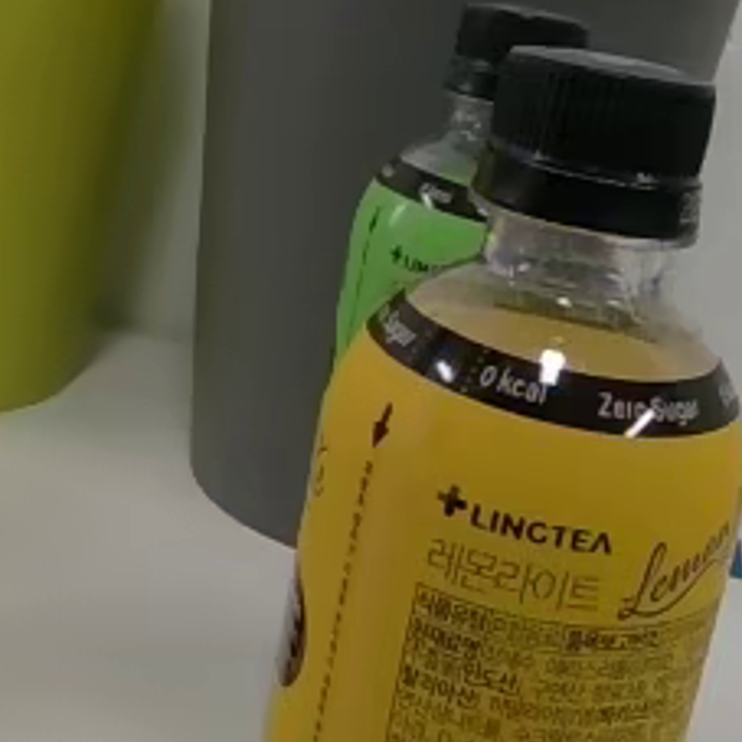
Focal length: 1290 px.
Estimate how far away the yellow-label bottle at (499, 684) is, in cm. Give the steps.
Real span: about 5.7 cm
Edges: (289, 648), (688, 717)
Span in the image = sqrt((688 - 289)^2 + (717 - 648)^2) = 405 px
Depth = focal length * real span / span in the image = 1290 * 5.7 / 405 = 18.2 cm
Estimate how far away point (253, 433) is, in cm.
46.5
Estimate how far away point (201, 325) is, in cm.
49.3
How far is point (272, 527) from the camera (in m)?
0.467
